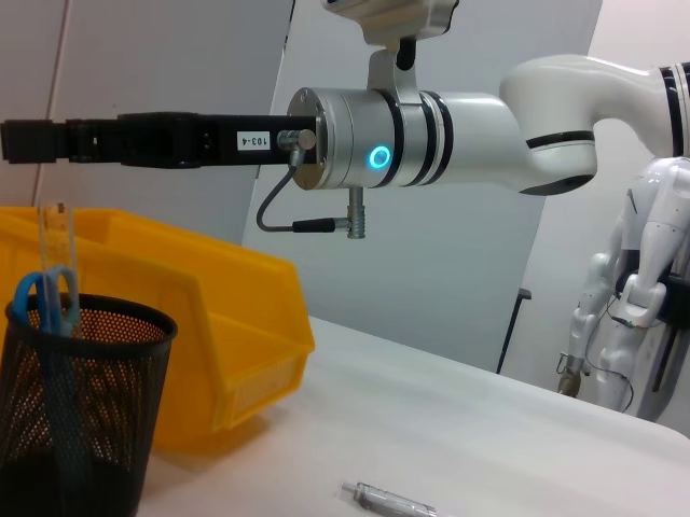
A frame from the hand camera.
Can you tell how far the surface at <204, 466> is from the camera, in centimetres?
42.5 centimetres.
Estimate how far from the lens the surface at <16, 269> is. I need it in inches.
18.1 inches.
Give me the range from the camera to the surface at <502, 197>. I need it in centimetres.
89.8 centimetres.
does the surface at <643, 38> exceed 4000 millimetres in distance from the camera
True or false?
False.
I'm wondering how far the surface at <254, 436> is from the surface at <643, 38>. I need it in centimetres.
250.1 centimetres.
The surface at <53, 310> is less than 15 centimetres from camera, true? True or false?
False.
